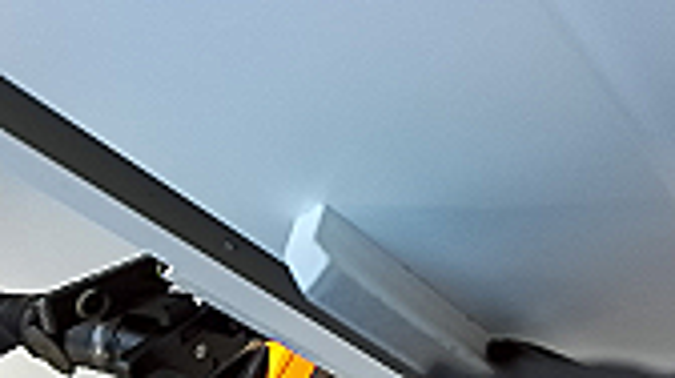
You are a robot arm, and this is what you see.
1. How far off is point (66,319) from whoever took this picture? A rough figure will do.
Approximately 9 in.
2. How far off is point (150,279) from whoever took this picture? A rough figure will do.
Approximately 11 in.
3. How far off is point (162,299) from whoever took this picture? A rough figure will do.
Approximately 10 in.
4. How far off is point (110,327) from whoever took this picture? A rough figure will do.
Approximately 10 in.
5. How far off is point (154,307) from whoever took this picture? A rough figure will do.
Approximately 10 in.
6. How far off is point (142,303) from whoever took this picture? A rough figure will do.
Approximately 10 in.
